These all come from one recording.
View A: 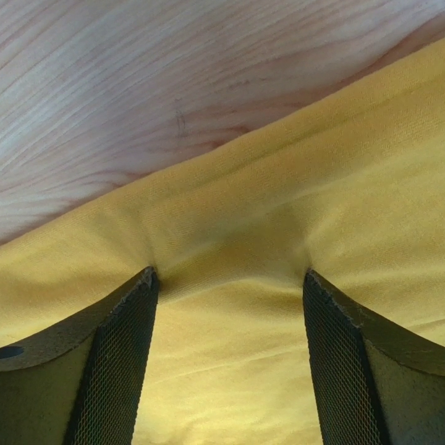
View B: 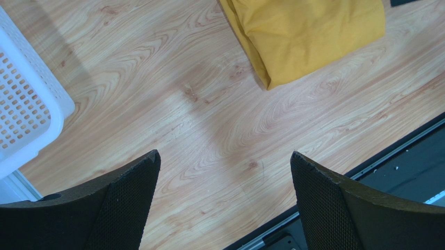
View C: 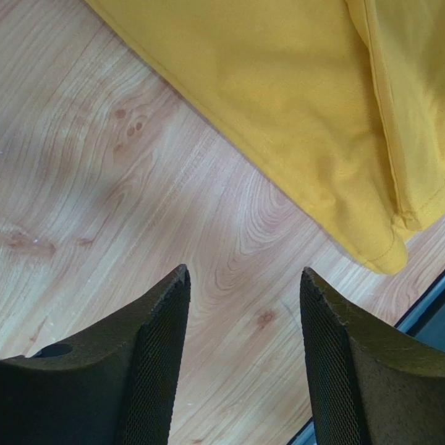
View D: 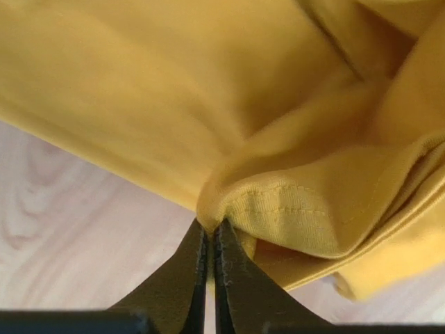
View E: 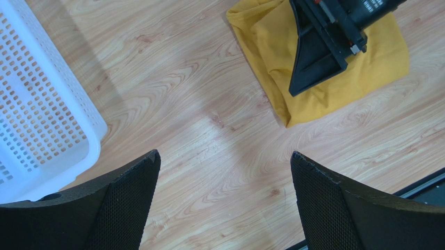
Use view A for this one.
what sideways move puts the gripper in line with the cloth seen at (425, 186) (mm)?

right: 56

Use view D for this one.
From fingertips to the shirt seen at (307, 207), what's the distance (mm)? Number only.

32

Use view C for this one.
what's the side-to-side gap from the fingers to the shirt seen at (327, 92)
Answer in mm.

right: 48

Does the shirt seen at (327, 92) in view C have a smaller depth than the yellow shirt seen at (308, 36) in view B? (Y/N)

Y

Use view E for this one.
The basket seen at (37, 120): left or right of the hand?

left

